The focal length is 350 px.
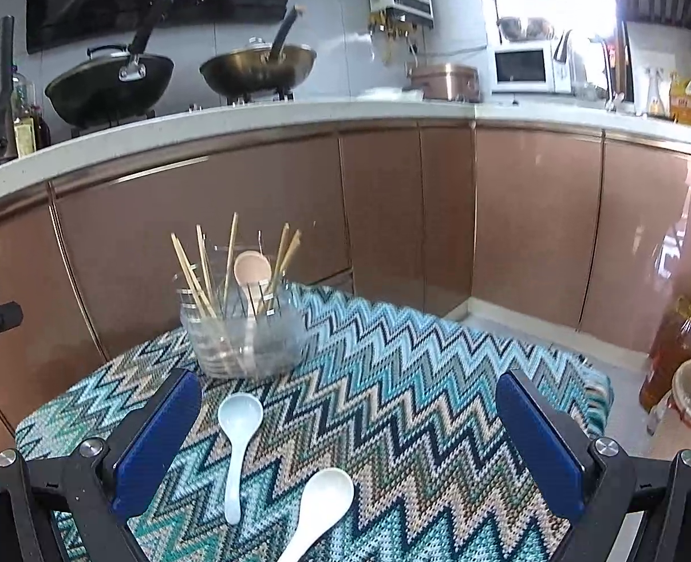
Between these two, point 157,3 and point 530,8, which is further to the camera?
point 530,8

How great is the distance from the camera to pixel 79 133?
58.5 centimetres

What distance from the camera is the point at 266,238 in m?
0.66

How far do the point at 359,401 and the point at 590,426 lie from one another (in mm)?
258

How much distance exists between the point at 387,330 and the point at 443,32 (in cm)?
169.3

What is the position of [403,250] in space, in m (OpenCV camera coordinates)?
(0.159, -0.083, 0.959)

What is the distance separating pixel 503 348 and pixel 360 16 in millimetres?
1535

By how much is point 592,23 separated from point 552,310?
1.23m

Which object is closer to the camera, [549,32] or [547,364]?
[547,364]

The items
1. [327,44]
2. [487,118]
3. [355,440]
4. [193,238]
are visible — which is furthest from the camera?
[327,44]

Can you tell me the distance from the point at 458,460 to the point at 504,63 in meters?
1.67

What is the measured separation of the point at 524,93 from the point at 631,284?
3.229 feet

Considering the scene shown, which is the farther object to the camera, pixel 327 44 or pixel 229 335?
pixel 327 44

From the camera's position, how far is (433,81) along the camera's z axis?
53.51 inches

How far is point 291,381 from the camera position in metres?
0.42

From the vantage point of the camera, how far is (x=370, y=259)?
878mm

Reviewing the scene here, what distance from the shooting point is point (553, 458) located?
0.230ft

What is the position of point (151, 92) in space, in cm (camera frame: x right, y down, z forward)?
(-43.2, -41.3, 61.3)

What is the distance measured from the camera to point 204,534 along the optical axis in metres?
0.23

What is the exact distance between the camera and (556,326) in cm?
107.1

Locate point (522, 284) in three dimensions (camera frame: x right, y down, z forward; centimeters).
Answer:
(62.0, 1.5, 112.9)

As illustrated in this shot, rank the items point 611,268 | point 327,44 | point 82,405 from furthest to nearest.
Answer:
point 327,44, point 611,268, point 82,405

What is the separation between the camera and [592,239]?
2.880ft
